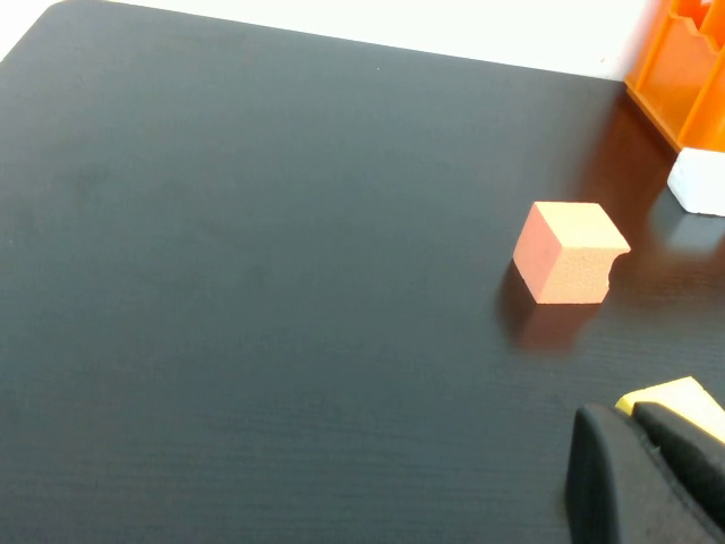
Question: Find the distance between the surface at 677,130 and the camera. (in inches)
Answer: Around 20.1 inches

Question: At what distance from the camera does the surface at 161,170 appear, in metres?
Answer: Around 0.383 metres

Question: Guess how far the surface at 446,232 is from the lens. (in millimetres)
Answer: Around 382 millimetres

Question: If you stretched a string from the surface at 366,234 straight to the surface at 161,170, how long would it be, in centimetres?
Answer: Around 12.0 centimetres

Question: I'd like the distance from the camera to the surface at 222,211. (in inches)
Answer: Around 14.3 inches

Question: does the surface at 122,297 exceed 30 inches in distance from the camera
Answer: Nope

